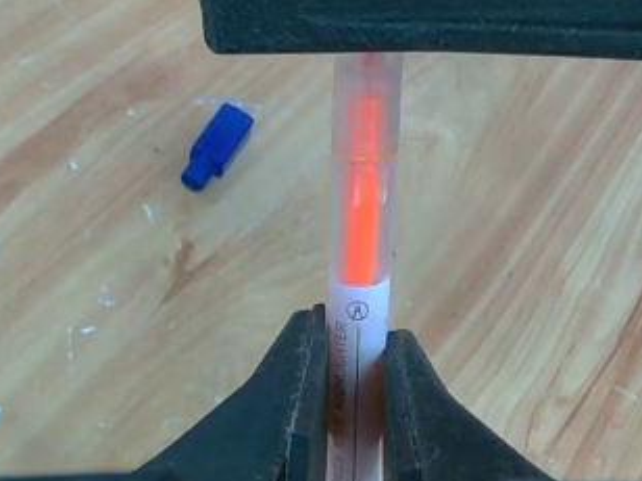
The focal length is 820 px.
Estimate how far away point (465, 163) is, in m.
0.321
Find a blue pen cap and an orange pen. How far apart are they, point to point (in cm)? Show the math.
Blue pen cap: pixel (230, 125), depth: about 28.4 cm
Orange pen: pixel (369, 82), depth: about 12.4 cm
Offset across the image: about 4.9 cm
Depth offset = 28.4 - 12.4 = 16.0 cm
Straight-line distance = sqrt(offset across the image^2 + depth offset^2) = sqrt(4.9^2 + 16.0^2) = 16.7 cm
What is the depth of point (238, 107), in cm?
30.3
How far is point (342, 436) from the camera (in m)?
0.134
